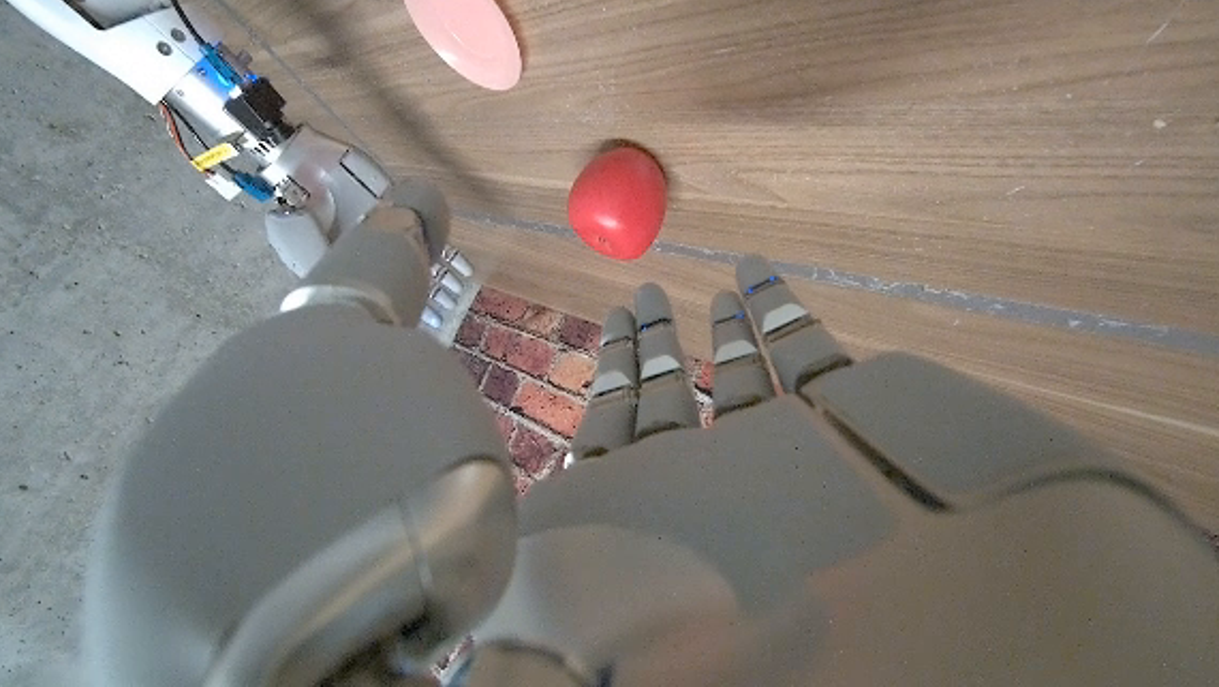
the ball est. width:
2.8 inches
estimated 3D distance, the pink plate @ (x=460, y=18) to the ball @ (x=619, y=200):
6.4 inches
